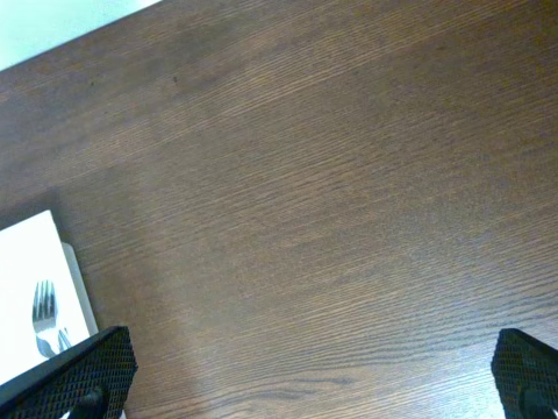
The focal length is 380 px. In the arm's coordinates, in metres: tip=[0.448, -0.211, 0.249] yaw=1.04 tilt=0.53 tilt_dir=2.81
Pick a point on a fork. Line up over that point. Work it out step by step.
Fork: at (45, 302)
Going straight down, the gripper lands at: (342, 272)
Gap right in the picture ≈ -0.284 m
Gap up in the picture ≈ -0.033 m
Picture right, in the arm's axes = (cos(yaw), sin(yaw)) = (cos(1.04), sin(1.04)) = (0.506, 0.862)
Picture up, in the arm's axes = (-sin(yaw), cos(yaw)) = (-0.862, 0.506)
Move = gap right * picture right + gap up * picture up = -0.284 * (0.506, 0.862) + (-0.033) * (-0.862, 0.506) = (-0.115, -0.262) m
Target = tip + move = (0.448, -0.211) + (-0.115, -0.262) = (0.333, -0.473) m
Distance to move = sqrt((-0.115)^2 + (-0.262)^2) = 0.286 m
Lined up to begin with (within 0.02 m)? 0.286 >= 0.02, so no
